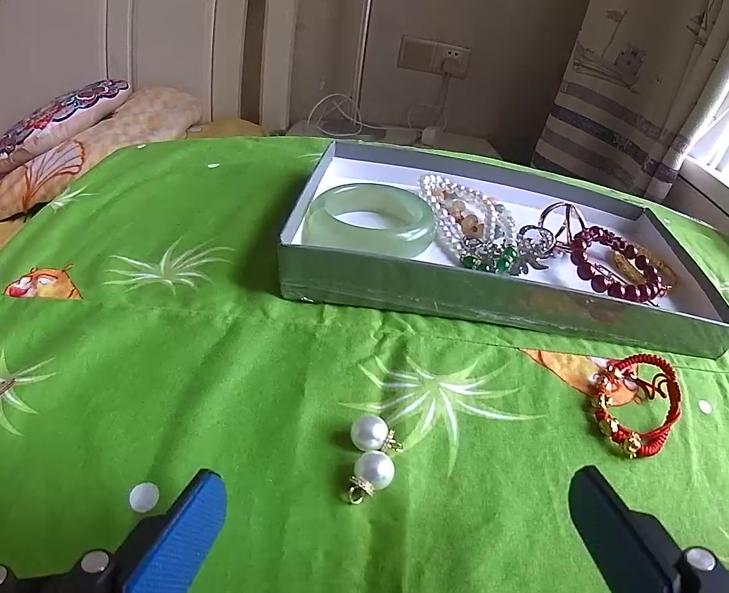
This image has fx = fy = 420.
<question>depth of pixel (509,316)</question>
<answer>approximately 203mm</answer>
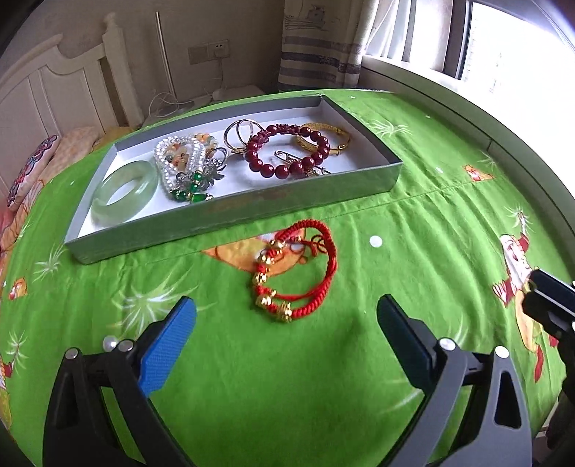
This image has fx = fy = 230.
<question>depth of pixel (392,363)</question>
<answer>approximately 102mm</answer>
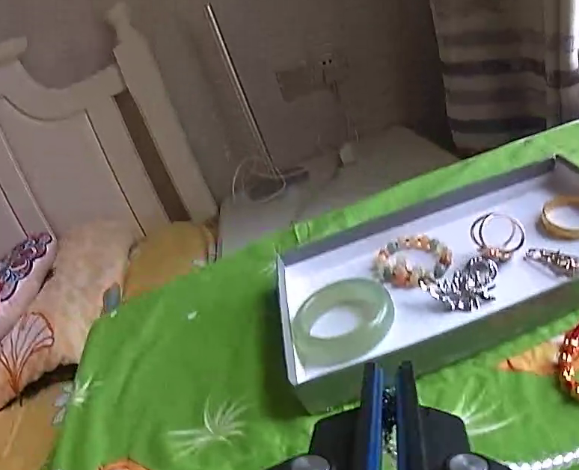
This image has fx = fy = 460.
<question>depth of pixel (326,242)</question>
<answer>approximately 420mm</answer>
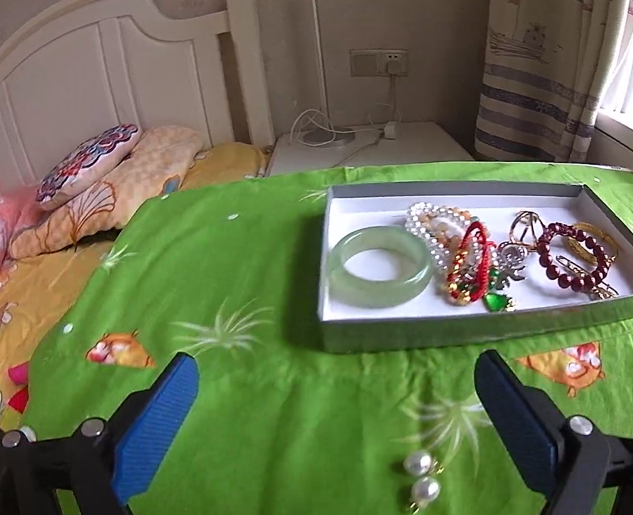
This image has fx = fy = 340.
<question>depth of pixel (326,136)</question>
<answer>approximately 928mm</answer>
